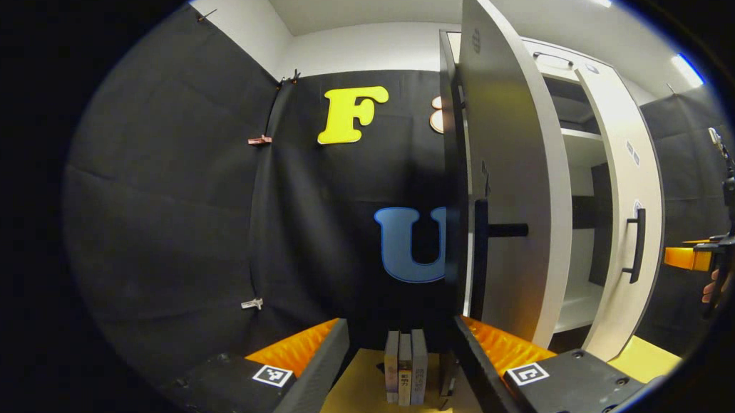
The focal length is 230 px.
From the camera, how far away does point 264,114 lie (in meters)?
0.91

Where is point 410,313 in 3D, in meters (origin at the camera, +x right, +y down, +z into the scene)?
(0.160, 0.483, 0.800)

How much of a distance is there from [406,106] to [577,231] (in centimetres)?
84.5

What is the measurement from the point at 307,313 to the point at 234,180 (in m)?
0.67

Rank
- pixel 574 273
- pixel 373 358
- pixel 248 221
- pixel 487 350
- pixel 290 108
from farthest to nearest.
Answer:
1. pixel 290 108
2. pixel 248 221
3. pixel 373 358
4. pixel 574 273
5. pixel 487 350

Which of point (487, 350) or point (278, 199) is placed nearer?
point (487, 350)

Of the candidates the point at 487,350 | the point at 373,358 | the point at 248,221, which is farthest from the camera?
the point at 248,221

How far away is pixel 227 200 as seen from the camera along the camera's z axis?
2.375ft

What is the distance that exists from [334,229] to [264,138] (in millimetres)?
549

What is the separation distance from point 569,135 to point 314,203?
0.85 m

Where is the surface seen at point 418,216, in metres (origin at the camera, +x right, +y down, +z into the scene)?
(0.188, 0.043, 0.822)

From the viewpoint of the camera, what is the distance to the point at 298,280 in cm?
86.3

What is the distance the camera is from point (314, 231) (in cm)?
86.9

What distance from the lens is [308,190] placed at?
0.89 m

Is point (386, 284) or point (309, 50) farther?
point (309, 50)

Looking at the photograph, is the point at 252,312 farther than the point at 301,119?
No

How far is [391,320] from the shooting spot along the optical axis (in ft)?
2.66

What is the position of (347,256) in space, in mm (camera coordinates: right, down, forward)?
(-79, 216, 849)

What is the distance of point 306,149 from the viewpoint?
2.966ft

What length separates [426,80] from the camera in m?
0.86

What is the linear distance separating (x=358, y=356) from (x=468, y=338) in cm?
85.4

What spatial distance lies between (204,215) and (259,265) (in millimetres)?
329

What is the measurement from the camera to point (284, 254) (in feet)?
2.83
